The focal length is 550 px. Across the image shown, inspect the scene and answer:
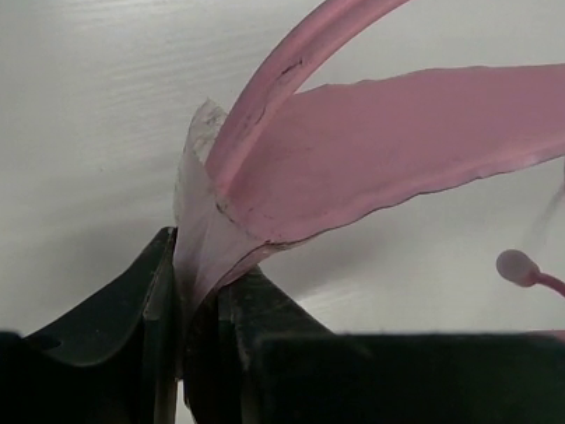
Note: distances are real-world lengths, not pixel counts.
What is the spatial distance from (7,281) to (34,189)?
4.6 centimetres

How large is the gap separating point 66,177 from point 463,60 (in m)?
0.244

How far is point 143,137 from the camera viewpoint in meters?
0.268

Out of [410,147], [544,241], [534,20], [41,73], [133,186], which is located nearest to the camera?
[410,147]

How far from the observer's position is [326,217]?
0.107 m

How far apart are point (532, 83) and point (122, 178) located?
7.66 inches

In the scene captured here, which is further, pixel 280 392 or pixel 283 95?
pixel 283 95

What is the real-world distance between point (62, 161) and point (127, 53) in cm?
6.2

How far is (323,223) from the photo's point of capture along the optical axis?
0.107 meters

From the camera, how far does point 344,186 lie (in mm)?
110

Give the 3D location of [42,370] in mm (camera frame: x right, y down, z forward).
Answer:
(-18, 12, 40)

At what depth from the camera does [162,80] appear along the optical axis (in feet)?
0.879

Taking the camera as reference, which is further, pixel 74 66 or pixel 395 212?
pixel 395 212

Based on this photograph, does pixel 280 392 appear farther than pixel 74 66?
No

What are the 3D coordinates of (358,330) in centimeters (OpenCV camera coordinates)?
(4.4, 7.0, 33.8)

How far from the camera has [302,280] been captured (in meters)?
0.317

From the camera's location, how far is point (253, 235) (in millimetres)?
105

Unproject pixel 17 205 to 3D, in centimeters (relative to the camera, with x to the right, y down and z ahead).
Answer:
(-12.6, -0.3, 24.7)

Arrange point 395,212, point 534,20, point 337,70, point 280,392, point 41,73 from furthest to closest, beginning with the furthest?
point 534,20
point 395,212
point 337,70
point 41,73
point 280,392

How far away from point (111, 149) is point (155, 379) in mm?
205

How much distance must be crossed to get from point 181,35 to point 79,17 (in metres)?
0.051

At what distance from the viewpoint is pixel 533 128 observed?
0.388ft

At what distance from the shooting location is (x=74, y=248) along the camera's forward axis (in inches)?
10.29
